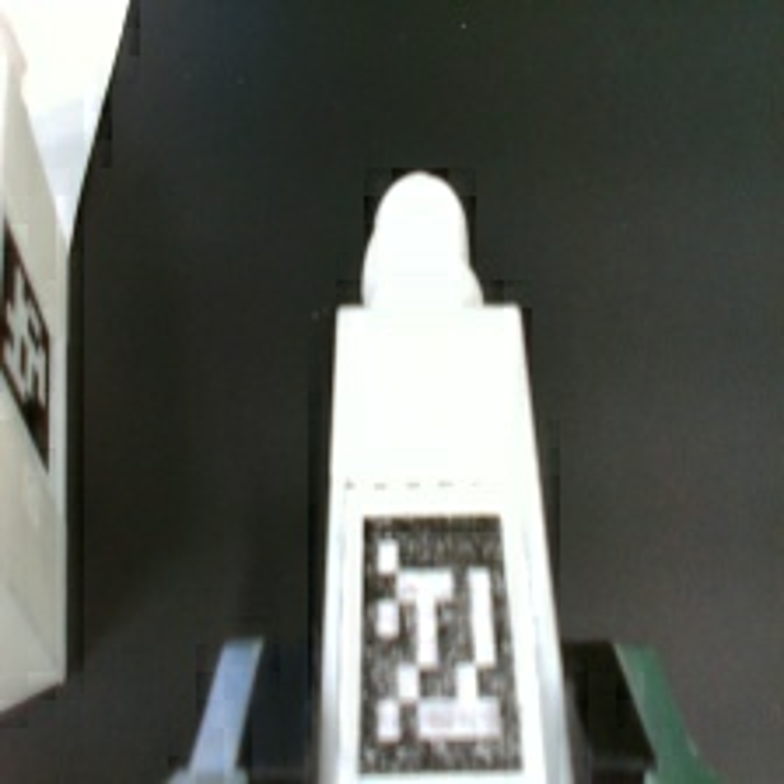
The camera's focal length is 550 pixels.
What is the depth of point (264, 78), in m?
0.156
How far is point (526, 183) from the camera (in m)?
0.146
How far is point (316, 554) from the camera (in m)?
0.107
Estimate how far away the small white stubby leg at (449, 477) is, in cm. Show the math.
Actual size ≈ 2.7 cm
Edges: (330, 477), (537, 477)
Size in pixels = 537 - 330 = 207 px
Depth = focal length · actual size / size in pixels = 550 · 2.7 / 207 = 7.2 cm
